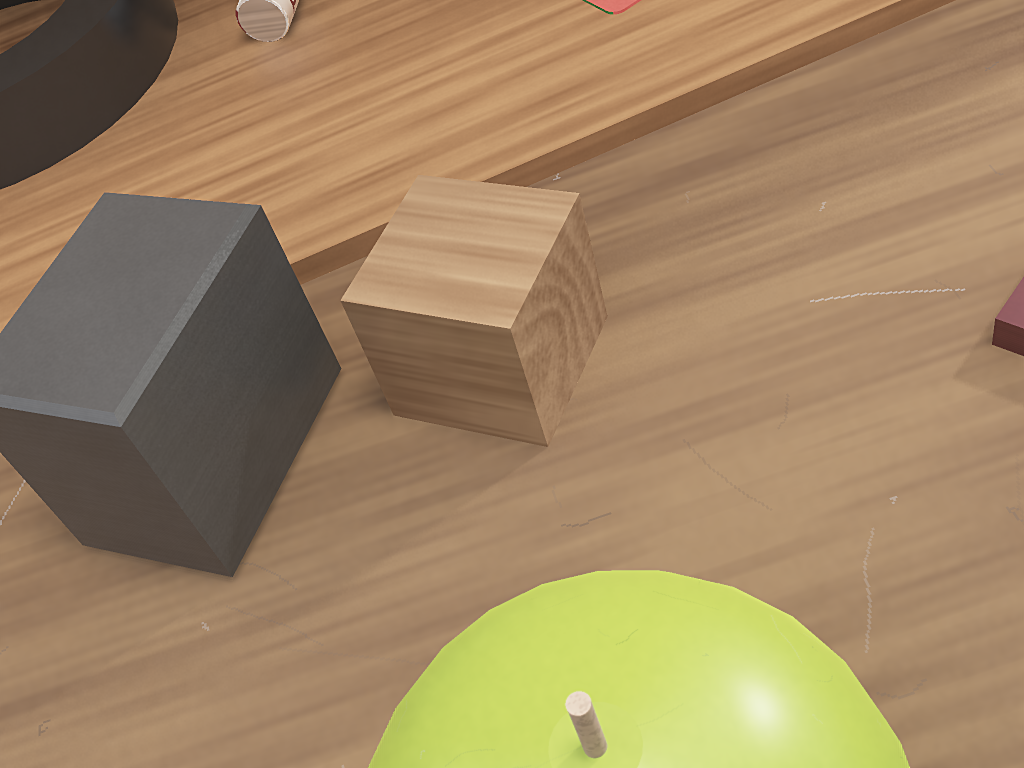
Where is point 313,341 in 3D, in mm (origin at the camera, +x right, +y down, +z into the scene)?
(-39, -8, 243)

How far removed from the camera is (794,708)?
0.427ft

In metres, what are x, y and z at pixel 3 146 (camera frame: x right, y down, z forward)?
(-0.126, -0.059, 0.306)

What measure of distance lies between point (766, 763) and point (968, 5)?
8.76 inches

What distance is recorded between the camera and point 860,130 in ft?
0.883

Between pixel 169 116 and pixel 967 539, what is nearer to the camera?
pixel 967 539

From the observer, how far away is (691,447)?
0.738 feet

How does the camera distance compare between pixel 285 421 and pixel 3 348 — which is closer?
pixel 3 348

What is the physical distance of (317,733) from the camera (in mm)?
204

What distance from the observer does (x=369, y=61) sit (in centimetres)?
31.5

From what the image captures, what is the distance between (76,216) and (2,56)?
47 millimetres

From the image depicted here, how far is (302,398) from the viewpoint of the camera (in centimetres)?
24.2

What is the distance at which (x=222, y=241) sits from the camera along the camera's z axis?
214 mm

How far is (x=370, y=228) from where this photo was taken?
273 millimetres

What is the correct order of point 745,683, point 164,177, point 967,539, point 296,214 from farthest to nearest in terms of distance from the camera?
point 164,177, point 296,214, point 967,539, point 745,683

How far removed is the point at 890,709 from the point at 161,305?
133 millimetres

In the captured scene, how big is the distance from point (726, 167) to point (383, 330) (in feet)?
0.306

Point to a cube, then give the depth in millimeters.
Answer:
[480,306], 212 millimeters
